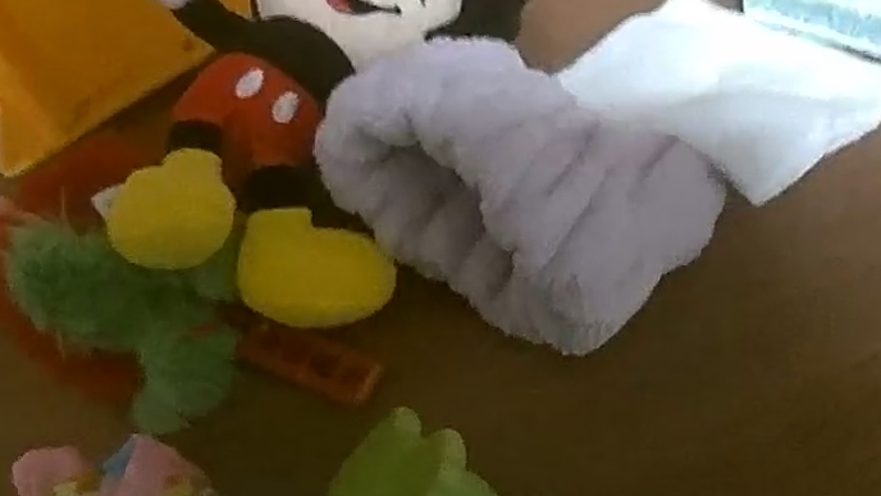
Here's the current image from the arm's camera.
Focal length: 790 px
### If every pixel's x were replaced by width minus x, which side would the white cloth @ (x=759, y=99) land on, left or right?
left

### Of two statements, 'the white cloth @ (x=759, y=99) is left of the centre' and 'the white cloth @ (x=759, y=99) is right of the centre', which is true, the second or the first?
the second

